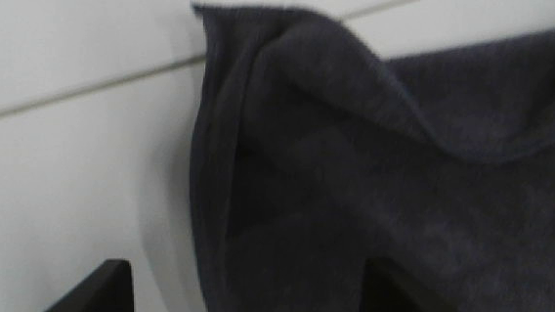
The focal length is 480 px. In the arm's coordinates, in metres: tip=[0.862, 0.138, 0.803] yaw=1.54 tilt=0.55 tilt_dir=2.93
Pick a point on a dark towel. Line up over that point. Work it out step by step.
Dark towel: pixel (338, 157)
Spot straight below the gripper: (220, 277)
Gap right in the picture ≈ 0.050 m
Gap up in the picture ≈ 0.052 m
Picture right, in the arm's axes = (cos(yaw), sin(yaw)) = (cos(1.54), sin(1.54)) = (0.031, 1.000)
Picture up, in the arm's axes = (-sin(yaw), cos(yaw)) = (-1.000, 0.031)
Move = gap right × picture right + gap up × picture up = 0.050 × (0.031, 1.000) + 0.052 × (-1.000, 0.031) = (-0.050, 0.052) m
Target = tip + move = (0.862, 0.138) + (-0.050, 0.052) = (0.812, 0.190) m
Length of the move = √((-0.050)² + 0.052²) = 0.072 m
Lined up to begin with (within 0.02 m)? 0.072 ≥ 0.02, so no
